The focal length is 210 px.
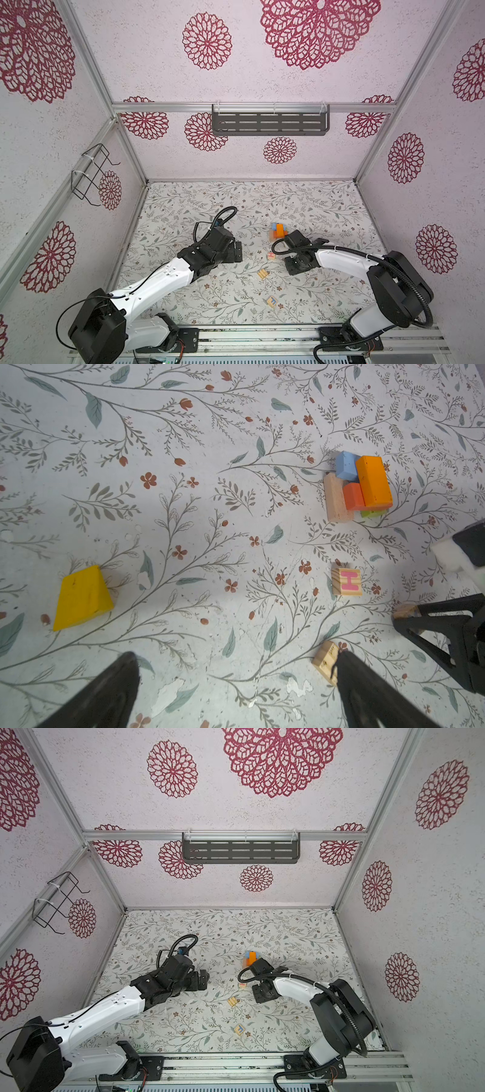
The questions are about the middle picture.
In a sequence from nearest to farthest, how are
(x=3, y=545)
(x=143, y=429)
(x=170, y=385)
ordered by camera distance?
(x=3, y=545) < (x=143, y=429) < (x=170, y=385)

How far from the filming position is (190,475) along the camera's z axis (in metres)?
0.24

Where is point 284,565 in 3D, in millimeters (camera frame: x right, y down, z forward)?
(48, 21, 247)

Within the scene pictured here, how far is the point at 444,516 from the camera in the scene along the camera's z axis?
346 mm

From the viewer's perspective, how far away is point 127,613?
7.59 inches

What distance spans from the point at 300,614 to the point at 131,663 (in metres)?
0.19

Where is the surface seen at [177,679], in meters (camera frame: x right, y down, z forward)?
(-0.059, 0.113, 0.193)

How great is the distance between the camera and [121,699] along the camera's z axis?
0.09m

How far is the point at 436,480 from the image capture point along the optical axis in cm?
35.8

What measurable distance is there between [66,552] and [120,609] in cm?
6.8

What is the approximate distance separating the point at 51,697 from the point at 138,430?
0.798 feet

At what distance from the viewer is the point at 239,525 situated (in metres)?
0.24

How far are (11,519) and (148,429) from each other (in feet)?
0.49

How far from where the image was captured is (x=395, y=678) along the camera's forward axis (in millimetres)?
258

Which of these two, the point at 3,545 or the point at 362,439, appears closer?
the point at 3,545

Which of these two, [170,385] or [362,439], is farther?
[362,439]

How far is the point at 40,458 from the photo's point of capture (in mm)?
198

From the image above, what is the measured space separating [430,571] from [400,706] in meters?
0.34

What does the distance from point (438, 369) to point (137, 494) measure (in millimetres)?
632

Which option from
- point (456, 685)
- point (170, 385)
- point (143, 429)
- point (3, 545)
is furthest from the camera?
point (456, 685)

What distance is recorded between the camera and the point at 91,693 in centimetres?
7.3

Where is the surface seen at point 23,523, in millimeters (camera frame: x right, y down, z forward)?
(-193, -18, 184)
